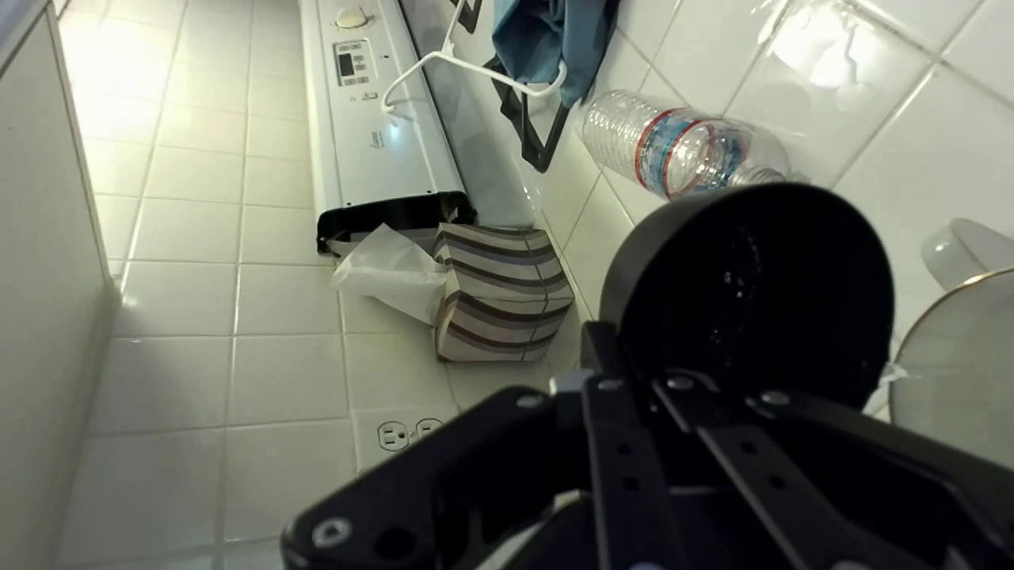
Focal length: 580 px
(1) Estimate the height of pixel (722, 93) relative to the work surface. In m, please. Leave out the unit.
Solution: 0.000
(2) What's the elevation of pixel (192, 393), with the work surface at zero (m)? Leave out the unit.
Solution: 0.367
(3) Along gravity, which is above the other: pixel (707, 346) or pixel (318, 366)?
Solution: pixel (318, 366)
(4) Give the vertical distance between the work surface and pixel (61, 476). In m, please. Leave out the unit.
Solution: 0.450
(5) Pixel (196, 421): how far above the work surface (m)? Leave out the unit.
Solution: 0.361
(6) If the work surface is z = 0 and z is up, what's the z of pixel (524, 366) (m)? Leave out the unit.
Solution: 0.021
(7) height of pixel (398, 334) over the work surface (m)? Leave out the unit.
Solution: 0.164
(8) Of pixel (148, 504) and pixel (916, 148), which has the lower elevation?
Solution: pixel (916, 148)
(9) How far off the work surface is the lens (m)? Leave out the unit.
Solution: 0.315
